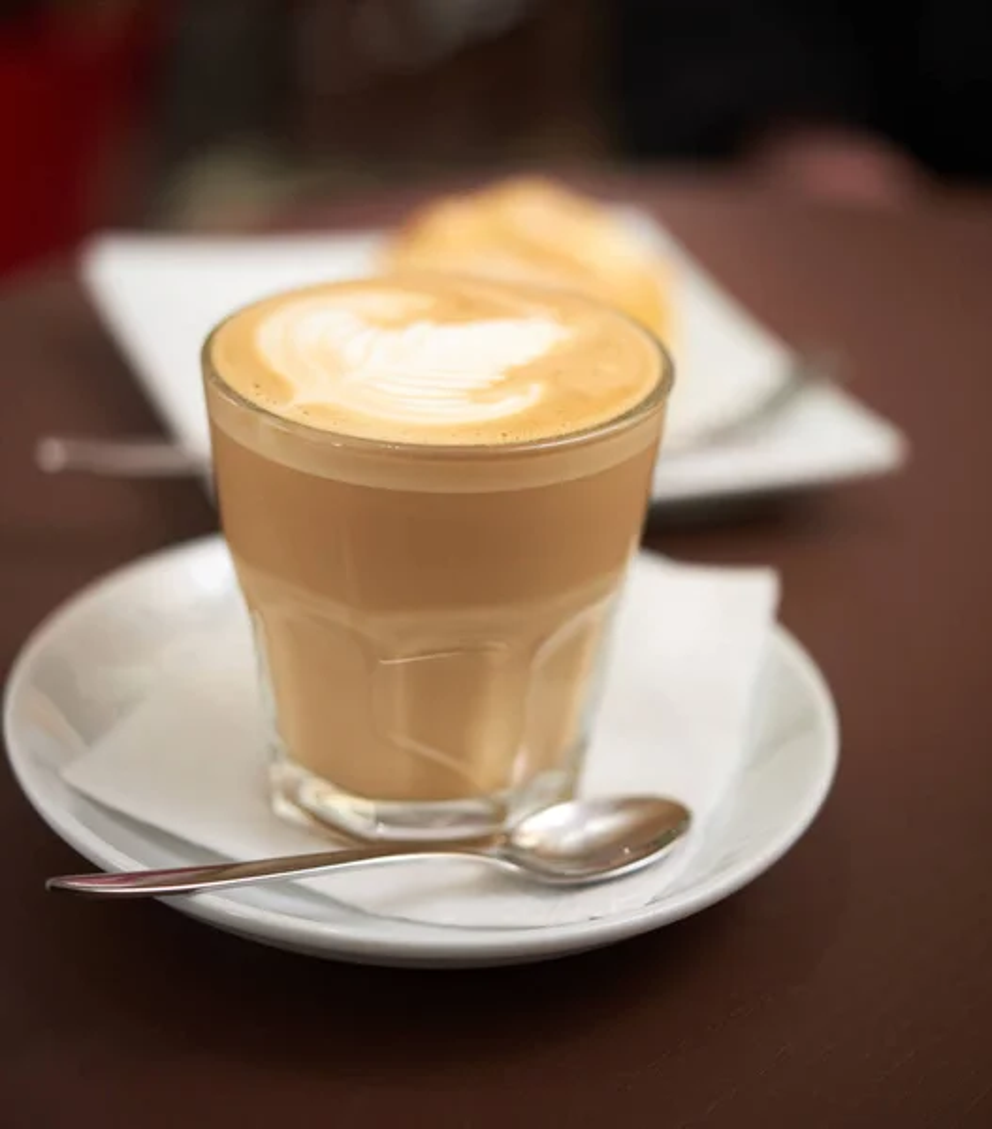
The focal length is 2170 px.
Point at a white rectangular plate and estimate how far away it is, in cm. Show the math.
Location: (708, 354)
Edge pixels: (81, 270), (900, 439)
Size in pixels = √((900 - 81)² + (439 - 270)²) = 836 px
True size ≈ 21.5 cm
Distance from the camera = focal length · true size / size in pixels = 2170 · 21.5 / 836 = 55.8 cm
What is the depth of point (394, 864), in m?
0.337
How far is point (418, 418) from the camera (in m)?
0.337
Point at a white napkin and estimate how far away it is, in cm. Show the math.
Location: (629, 751)
Edge pixels: (81, 791), (748, 706)
Size in pixels = √((748 - 81)² + (791 - 706)²) = 672 px
True size ≈ 11.7 cm
Distance from the camera = focal length · true size / size in pixels = 2170 · 11.7 / 672 = 37.8 cm
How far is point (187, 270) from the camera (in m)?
0.595
